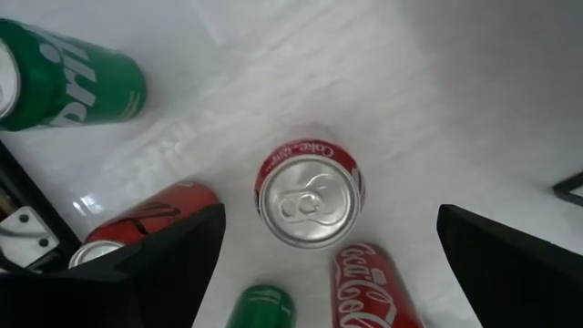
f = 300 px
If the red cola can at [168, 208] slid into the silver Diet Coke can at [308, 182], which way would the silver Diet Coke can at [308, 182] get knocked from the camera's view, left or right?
right
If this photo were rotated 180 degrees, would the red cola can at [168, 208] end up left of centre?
no
